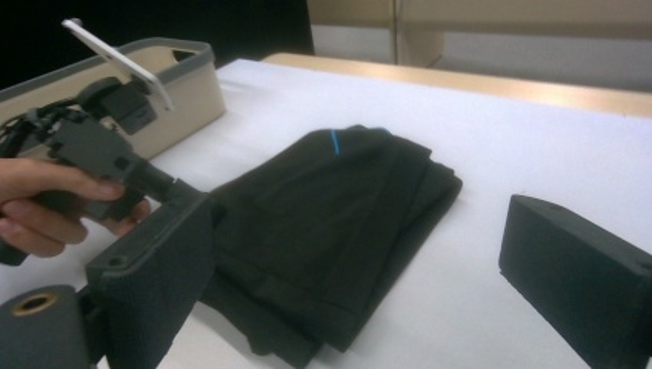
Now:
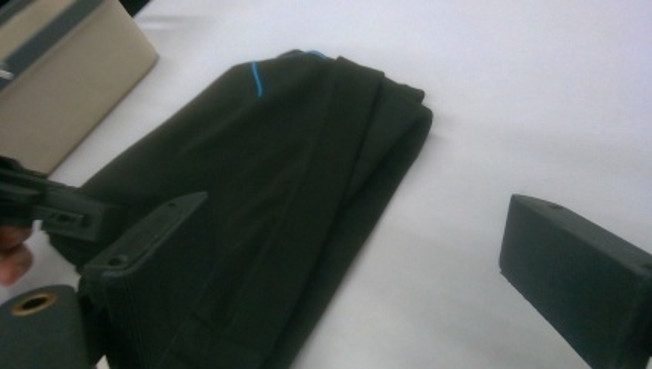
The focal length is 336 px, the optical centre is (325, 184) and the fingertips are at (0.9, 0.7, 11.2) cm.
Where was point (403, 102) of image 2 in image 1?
[444, 172]
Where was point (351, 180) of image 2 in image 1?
[407, 216]
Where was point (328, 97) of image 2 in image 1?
[392, 160]
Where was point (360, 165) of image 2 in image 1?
[413, 207]
